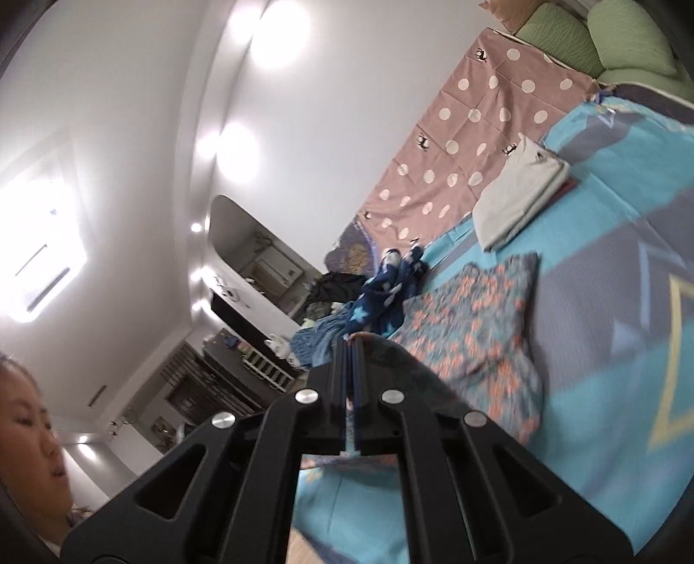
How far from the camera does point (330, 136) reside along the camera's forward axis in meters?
1.571

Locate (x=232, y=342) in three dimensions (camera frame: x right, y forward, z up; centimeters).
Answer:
(-195.5, 420.4, -113.3)

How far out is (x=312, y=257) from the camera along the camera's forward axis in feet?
7.460

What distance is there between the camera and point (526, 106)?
722mm

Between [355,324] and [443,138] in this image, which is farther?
[443,138]

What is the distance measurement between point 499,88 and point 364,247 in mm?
1212

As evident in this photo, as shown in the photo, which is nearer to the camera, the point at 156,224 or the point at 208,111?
the point at 208,111

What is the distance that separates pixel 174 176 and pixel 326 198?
1836 mm

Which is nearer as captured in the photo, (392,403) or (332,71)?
(392,403)

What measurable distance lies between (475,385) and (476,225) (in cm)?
34.4

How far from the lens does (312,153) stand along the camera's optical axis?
1.708 m

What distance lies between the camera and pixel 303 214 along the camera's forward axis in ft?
6.760

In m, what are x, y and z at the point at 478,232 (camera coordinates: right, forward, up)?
(0.262, 0.477, 0.088)

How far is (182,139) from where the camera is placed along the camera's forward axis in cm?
195.9

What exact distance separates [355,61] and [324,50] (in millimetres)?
242

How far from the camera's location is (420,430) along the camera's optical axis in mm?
58

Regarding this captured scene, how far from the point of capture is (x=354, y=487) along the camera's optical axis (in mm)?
287
